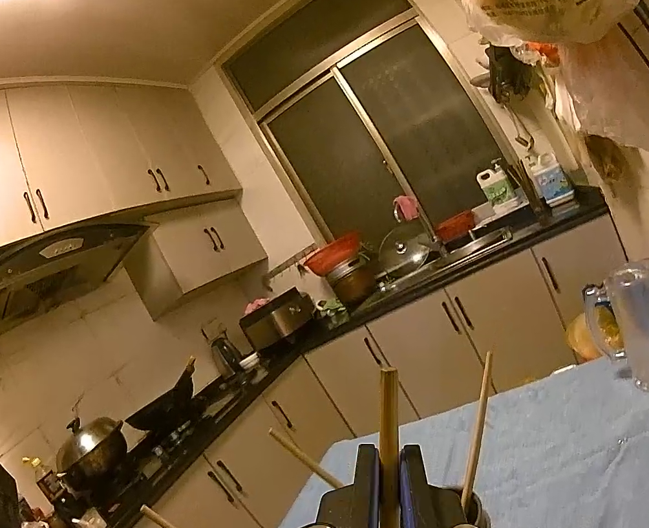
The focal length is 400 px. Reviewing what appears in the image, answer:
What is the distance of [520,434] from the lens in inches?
17.17

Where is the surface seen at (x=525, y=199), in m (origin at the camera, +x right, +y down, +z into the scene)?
(0.949, -0.352, 1.746)

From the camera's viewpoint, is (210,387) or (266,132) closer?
(210,387)

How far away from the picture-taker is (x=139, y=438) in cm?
147.6

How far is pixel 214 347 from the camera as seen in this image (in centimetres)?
200.3

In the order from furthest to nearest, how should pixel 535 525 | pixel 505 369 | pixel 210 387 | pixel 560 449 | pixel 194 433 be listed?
1. pixel 210 387
2. pixel 505 369
3. pixel 194 433
4. pixel 560 449
5. pixel 535 525

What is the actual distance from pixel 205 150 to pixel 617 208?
207.2cm

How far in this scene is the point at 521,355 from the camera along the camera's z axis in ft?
4.54

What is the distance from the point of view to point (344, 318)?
1.80 metres

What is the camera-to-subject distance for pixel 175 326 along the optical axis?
6.390ft

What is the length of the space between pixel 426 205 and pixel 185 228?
48.91 inches

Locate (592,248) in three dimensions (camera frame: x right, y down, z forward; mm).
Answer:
(948, -102, 1201)

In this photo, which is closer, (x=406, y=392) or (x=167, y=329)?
(x=406, y=392)

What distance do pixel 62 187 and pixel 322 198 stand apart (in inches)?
55.44

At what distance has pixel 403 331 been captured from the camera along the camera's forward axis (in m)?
1.57

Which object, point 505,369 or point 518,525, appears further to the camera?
point 505,369

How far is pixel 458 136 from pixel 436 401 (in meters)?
1.34

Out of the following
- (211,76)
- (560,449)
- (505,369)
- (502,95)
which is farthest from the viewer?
(211,76)

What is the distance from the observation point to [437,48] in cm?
182.9

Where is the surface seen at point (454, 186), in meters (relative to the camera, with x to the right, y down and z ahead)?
(0.657, -0.428, 1.983)

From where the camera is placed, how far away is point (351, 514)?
7.8 centimetres

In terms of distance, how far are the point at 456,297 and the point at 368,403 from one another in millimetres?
646

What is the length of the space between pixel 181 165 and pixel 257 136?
509mm
